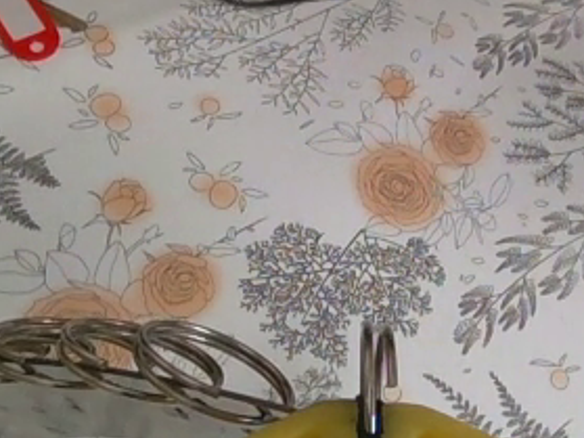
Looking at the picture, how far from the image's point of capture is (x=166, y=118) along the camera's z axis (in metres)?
0.344

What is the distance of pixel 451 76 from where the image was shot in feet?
1.285

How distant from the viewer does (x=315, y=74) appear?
37.3cm

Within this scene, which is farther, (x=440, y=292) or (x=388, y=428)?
(x=440, y=292)

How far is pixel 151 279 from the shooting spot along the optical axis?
1.024 feet

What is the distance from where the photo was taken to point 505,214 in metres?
0.362

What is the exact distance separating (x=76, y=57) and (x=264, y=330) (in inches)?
5.53

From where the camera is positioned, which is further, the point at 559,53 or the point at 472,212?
the point at 559,53

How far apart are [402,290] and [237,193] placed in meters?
0.078

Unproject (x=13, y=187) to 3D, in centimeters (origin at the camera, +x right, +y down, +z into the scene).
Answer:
(-10.4, -1.2, 31.5)

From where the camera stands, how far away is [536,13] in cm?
42.7

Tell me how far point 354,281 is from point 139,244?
0.086m

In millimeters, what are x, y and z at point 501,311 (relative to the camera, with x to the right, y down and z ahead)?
(88, 38, 340)

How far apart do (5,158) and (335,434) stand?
26.5 cm

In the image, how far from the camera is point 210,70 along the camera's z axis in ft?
1.181

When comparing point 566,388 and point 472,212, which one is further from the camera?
point 472,212

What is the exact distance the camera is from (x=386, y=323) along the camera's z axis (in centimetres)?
32.5

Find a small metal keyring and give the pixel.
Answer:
(379, 371)
